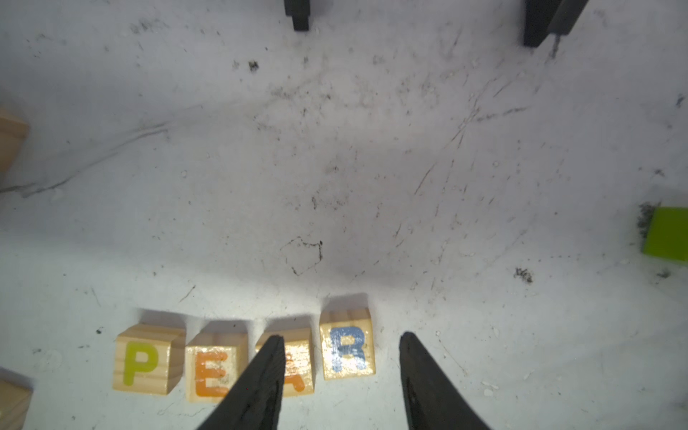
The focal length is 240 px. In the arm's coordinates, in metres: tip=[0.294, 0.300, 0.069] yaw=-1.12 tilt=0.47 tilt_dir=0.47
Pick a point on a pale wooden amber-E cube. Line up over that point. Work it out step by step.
Pale wooden amber-E cube: pixel (216, 362)
Going straight down, the gripper lands at: (342, 300)
Gap right in the picture ≈ -0.069 m
Gap up in the picture ≈ -0.026 m
Picture right, in the arm's axes = (cos(yaw), sin(yaw)) = (cos(-1.12), sin(-1.12)) = (0.436, -0.900)
Picture up, in the arm's axes = (-sin(yaw), cos(yaw)) = (0.900, 0.436)
Move = gap right × picture right + gap up × picture up = -0.069 × (0.436, -0.900) + (-0.026) × (0.900, 0.436) = (-0.053, 0.051) m
Goal = tip + move = (0.294, 0.300) + (-0.053, 0.051) = (0.241, 0.351) m
Distance to move = √((-0.053)² + 0.051²) = 0.074 m
Lined up to begin with (within 0.02 m)? 0.074 ≥ 0.02, so no
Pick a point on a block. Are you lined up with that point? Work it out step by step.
Block: pixel (149, 347)
Going straight down, the gripper lands at: (342, 300)
Gap right in the picture ≈ -0.106 m
Gap up in the picture ≈ -0.019 m
Picture right, in the arm's axes = (cos(yaw), sin(yaw)) = (cos(-1.12), sin(-1.12)) = (0.436, -0.900)
Picture up, in the arm's axes = (-sin(yaw), cos(yaw)) = (0.900, 0.436)
Move = gap right × picture right + gap up × picture up = -0.106 × (0.436, -0.900) + (-0.019) × (0.900, 0.436) = (-0.063, 0.087) m
Goal = tip + move = (0.294, 0.300) + (-0.063, 0.087) = (0.231, 0.387) m
Distance to move = √((-0.063)² + 0.087²) = 0.107 m
Lined up (within 0.02 m)? 0.107 ≥ 0.02, so no
